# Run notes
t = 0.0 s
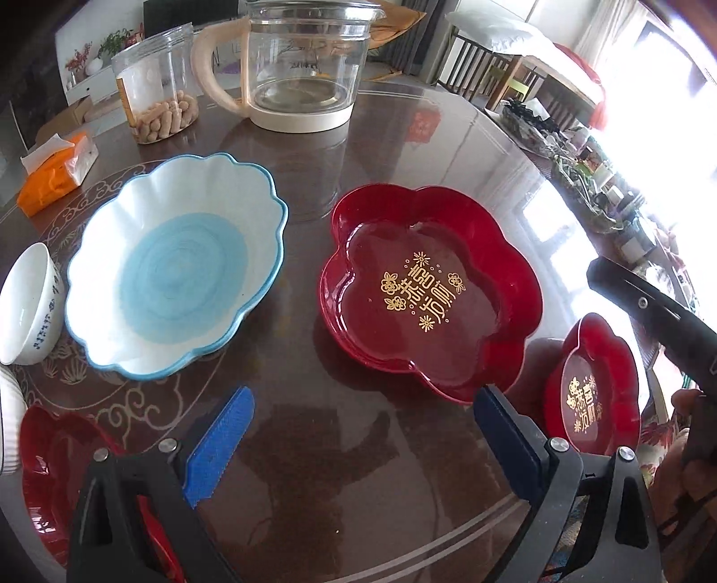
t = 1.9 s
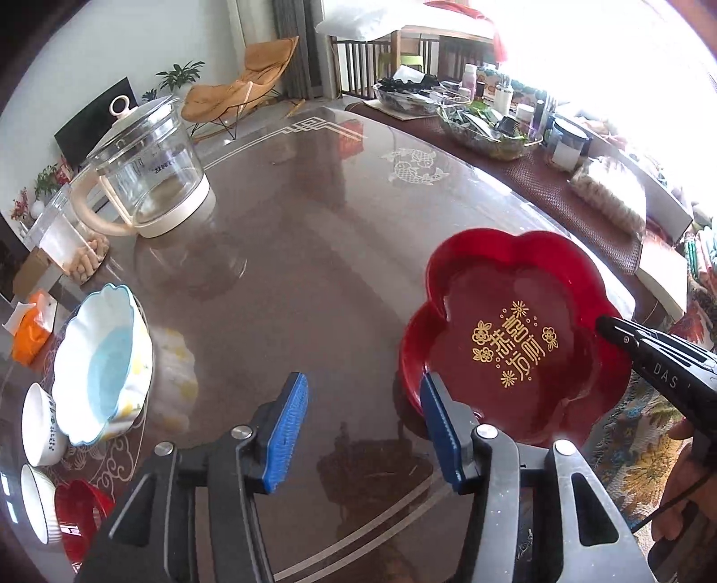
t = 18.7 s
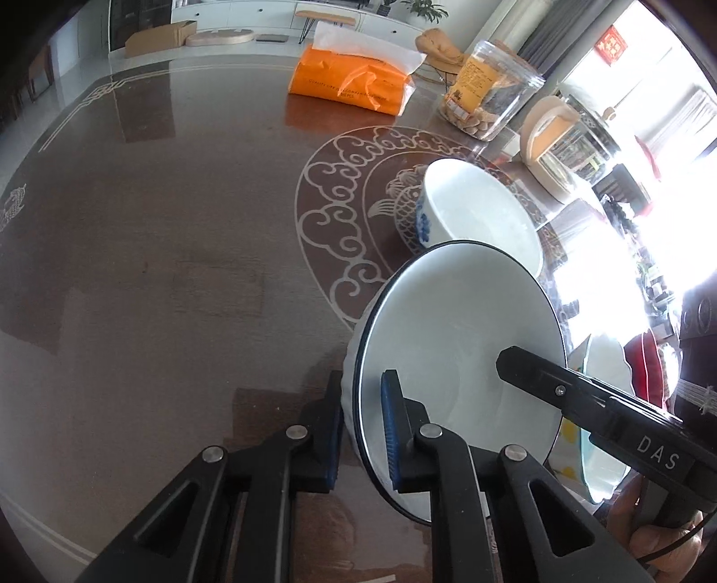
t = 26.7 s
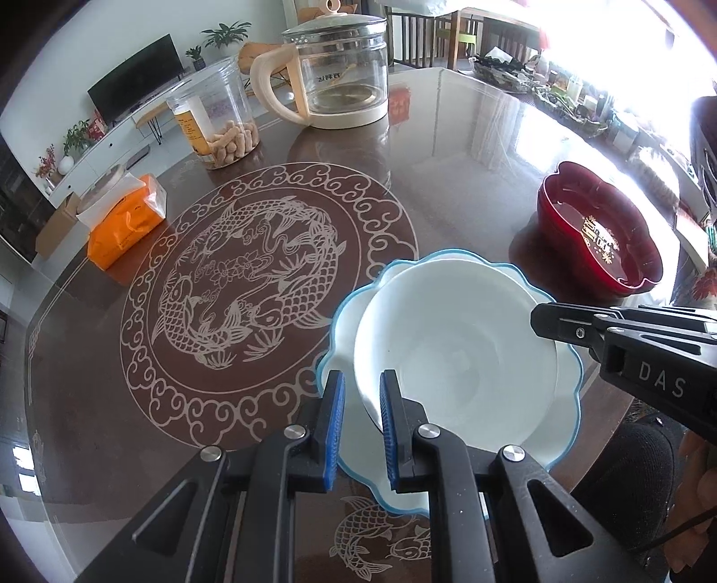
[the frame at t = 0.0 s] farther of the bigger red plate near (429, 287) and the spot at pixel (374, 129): The spot at pixel (374, 129).
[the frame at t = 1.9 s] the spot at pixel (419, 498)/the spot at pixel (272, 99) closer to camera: The spot at pixel (419, 498).
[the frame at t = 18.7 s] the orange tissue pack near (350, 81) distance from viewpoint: 244 millimeters.
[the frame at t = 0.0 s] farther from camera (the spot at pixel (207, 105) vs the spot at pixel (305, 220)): The spot at pixel (207, 105).
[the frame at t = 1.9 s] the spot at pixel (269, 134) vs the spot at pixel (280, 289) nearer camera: The spot at pixel (280, 289).
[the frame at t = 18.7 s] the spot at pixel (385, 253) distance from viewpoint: 206 millimeters.
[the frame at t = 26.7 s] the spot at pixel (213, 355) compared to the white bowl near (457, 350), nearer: The white bowl near (457, 350).
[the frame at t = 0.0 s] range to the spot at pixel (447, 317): 209 millimeters.
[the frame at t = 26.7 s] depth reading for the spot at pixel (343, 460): 136 millimeters.
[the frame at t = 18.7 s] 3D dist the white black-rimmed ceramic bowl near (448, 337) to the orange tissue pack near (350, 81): 310 millimeters.
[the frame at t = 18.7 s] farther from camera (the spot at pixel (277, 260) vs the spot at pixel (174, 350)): The spot at pixel (277, 260).
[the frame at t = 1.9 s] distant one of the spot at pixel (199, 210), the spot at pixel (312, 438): The spot at pixel (199, 210).
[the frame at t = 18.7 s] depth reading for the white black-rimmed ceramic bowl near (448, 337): 127 millimeters.
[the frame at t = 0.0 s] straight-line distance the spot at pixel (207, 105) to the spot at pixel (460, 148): 399 millimeters.
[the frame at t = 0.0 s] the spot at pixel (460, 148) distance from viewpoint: 342 millimeters.
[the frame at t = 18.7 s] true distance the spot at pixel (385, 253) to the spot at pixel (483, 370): 114 millimeters.
